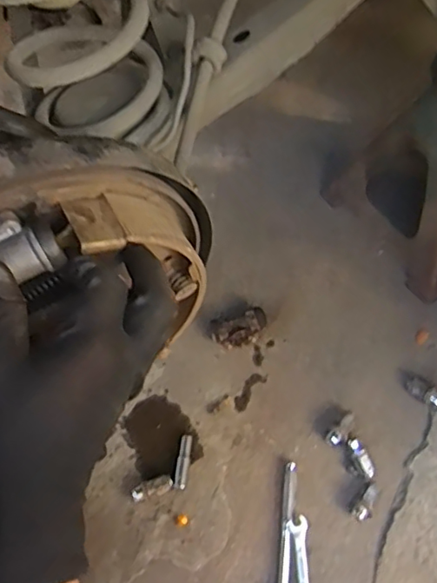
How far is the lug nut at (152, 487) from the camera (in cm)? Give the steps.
Edges: (131, 496), (173, 481)
Actual size ≈ 5.4 cm
Apparent size = √((173 − 131)² + (496 − 481)²) = 45 px
Focal length ≈ 550 px
Distance = focal length × actual size ÷ apparent size = 550 × 5.4 ÷ 45 = 66.0 cm
